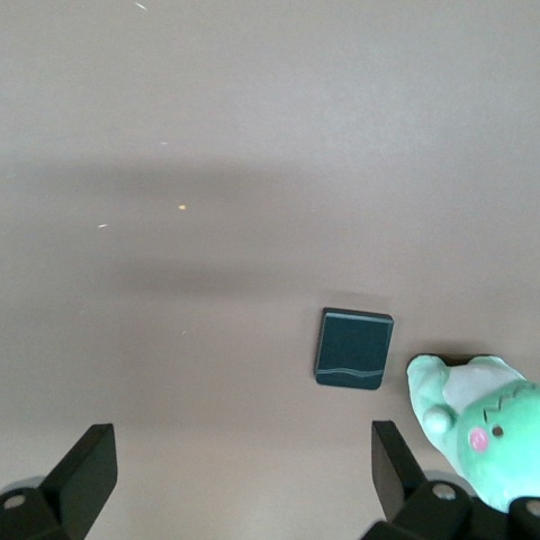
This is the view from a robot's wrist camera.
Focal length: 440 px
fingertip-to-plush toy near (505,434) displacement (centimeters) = 18 right, 8 down, 14 forward
